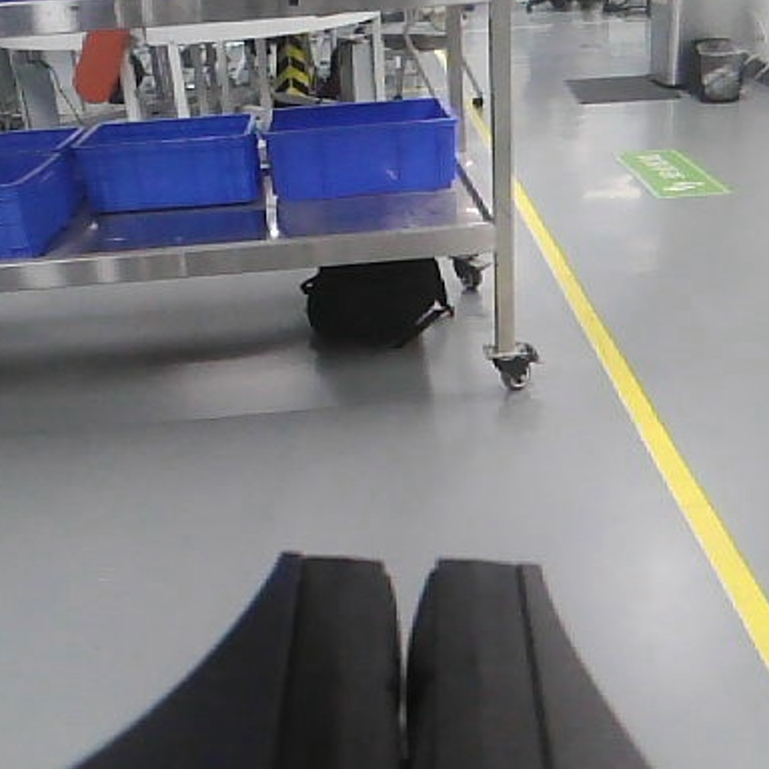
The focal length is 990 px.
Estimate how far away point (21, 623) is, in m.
1.590
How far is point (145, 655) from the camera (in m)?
1.500
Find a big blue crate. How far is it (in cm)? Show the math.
Location: (377, 145)
Edge pixels: (268, 156), (456, 142)
Size in pixels = sqrt((456 - 268)^2 + (156 - 142)^2) = 189 px
True size ≈ 44.2 cm
Depth = focal length * true size / size in pixels = 990 * 44.2 / 189 = 231.5 cm
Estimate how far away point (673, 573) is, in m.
1.594
